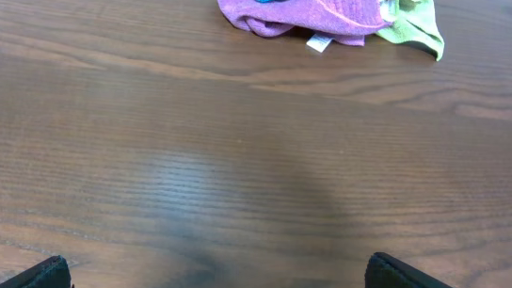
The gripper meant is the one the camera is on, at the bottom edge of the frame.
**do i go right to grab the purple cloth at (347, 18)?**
yes

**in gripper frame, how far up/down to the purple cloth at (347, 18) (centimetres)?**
up: 8.1

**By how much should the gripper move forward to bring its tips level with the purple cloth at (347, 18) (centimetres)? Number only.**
29.4

